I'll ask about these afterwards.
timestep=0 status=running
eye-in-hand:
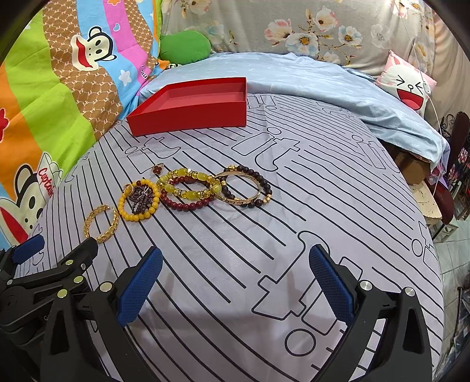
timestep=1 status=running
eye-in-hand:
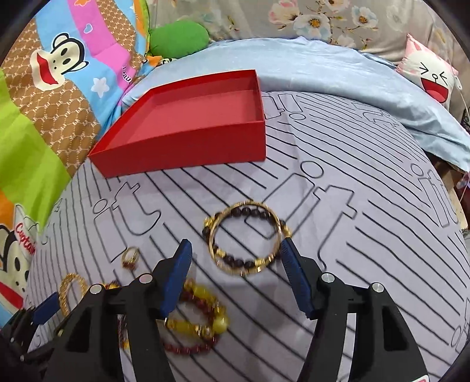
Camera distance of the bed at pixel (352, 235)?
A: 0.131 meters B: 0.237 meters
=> A
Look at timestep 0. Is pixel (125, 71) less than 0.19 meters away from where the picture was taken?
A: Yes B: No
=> B
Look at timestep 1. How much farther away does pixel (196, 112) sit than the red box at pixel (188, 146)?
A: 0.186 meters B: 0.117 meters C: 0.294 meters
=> B
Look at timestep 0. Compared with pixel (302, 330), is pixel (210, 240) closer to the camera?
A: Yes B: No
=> B
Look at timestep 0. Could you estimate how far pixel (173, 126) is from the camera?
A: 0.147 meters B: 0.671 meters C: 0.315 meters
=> C
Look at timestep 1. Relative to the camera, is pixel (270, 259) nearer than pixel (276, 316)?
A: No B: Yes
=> A
